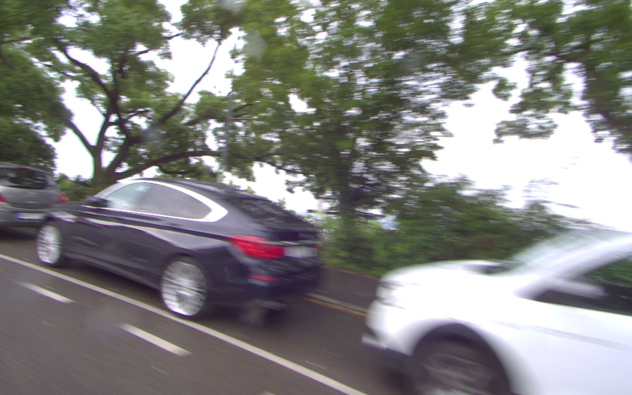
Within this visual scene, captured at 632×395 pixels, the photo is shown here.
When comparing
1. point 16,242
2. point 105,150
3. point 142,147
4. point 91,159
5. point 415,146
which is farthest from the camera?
point 105,150

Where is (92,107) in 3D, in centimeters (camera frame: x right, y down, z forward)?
(-1186, -459, 1876)

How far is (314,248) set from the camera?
451 centimetres

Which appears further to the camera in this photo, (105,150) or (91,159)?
(105,150)

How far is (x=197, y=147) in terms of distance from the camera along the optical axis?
1637 cm

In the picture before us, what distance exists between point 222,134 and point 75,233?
9.41 meters

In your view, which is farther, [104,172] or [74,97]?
[74,97]

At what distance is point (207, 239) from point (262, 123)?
18.2 feet

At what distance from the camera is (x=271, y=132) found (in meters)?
7.67

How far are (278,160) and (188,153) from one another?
4151mm

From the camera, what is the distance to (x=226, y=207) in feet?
13.6

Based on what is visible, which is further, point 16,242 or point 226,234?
point 16,242

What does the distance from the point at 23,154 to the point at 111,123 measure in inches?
133

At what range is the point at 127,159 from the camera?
15.9m

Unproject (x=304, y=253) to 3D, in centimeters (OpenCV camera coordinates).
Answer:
(-14, 68, 441)

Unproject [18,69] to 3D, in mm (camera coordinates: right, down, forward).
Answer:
(-12698, -5248, 15157)

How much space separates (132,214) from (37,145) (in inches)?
601

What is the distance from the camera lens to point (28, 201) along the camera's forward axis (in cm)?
706

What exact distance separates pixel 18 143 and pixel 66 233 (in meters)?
13.3

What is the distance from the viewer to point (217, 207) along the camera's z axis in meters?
4.15

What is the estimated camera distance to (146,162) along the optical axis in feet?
51.6

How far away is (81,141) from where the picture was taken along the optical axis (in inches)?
594

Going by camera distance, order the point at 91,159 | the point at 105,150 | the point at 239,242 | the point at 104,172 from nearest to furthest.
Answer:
1. the point at 239,242
2. the point at 104,172
3. the point at 91,159
4. the point at 105,150
